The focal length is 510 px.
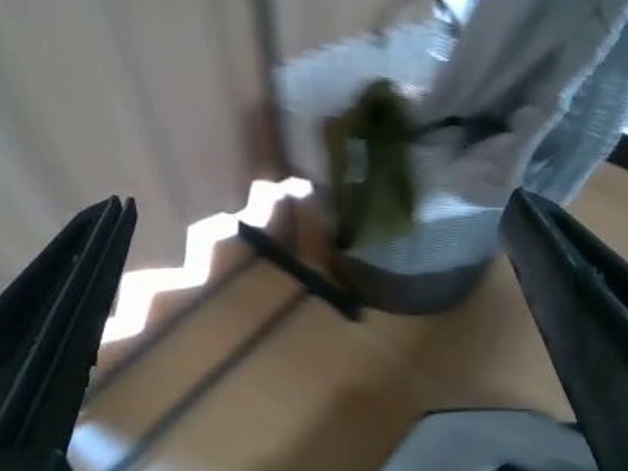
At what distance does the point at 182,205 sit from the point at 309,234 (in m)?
0.305

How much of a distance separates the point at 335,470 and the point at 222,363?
29.5cm

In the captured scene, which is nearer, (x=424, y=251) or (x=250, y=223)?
(x=424, y=251)

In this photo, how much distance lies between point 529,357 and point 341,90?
2.063 feet

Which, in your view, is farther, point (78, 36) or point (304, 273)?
point (304, 273)

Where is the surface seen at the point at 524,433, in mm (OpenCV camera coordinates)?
(270, 255, 676)

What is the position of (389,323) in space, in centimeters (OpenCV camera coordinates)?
(15.4, 18.0, 106.6)

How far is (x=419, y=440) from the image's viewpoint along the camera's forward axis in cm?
66.3

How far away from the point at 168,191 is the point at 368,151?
449 mm

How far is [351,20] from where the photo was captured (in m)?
1.152

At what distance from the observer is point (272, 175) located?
122.5cm

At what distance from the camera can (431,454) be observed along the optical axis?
65.2cm

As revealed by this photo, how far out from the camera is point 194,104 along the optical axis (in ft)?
3.024

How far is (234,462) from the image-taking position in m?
0.894

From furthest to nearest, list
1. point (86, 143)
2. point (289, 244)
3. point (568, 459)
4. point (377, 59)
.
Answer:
point (289, 244), point (377, 59), point (86, 143), point (568, 459)

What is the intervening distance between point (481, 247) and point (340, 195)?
316mm

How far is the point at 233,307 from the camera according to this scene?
1089 mm

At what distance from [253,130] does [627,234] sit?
875 millimetres

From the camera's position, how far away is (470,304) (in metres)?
1.094

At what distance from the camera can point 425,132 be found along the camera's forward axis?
0.726m

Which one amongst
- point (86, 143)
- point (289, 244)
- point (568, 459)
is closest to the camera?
point (568, 459)

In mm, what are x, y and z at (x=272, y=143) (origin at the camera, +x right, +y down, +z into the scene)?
(-98, -211, 1159)
